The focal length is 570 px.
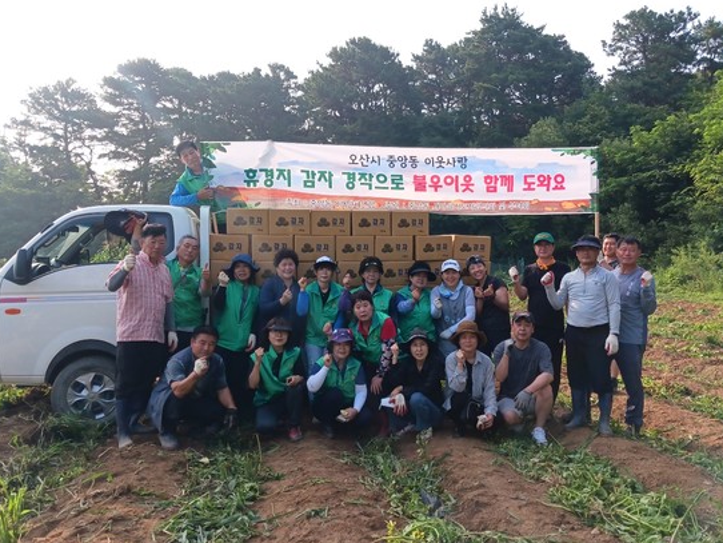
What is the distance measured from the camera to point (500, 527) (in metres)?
3.27

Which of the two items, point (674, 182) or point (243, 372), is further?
point (674, 182)

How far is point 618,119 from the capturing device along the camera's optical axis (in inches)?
966

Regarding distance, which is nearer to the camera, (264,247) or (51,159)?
(264,247)

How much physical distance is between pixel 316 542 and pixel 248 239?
3.20 metres

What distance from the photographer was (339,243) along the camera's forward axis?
19.0ft

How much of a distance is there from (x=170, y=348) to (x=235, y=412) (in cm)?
79

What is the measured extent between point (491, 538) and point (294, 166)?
484cm

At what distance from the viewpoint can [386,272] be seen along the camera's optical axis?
5.86 m

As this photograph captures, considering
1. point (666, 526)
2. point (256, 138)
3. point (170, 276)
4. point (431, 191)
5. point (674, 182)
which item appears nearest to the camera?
point (666, 526)

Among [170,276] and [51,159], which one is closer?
[170,276]

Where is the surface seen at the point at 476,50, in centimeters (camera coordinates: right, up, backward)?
(620, 1190, -3071)

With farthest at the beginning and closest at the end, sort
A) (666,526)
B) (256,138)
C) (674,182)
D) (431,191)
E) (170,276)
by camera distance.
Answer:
1. (256,138)
2. (674,182)
3. (431,191)
4. (170,276)
5. (666,526)

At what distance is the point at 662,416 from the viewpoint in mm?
5584

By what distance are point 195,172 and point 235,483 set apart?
3341 millimetres

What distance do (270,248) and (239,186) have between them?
1333 mm

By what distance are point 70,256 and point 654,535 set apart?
5064mm

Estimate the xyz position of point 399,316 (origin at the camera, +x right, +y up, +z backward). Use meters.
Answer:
(0.36, -0.43, -5.41)

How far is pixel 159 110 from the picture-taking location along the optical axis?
30.2 metres

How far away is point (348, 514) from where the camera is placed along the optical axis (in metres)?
3.47

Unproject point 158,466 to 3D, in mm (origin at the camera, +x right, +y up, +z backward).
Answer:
(-1531, -1467, -4334)

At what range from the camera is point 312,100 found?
29373 mm

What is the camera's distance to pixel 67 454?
4.67 meters
